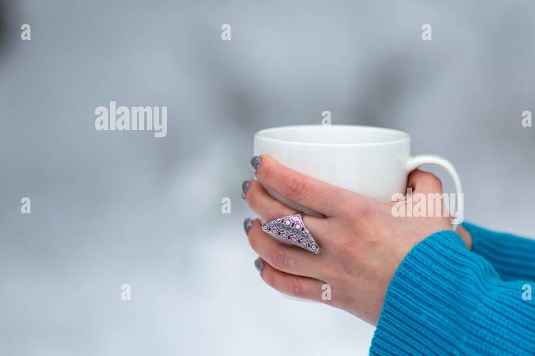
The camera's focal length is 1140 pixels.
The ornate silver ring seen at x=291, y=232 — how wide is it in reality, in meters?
0.019 m

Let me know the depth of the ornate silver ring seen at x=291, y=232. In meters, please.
0.671 m

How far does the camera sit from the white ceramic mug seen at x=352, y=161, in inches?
26.2 in

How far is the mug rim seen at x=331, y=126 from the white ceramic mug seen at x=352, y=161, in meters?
0.076 m

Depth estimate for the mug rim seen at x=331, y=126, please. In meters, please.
0.734 m

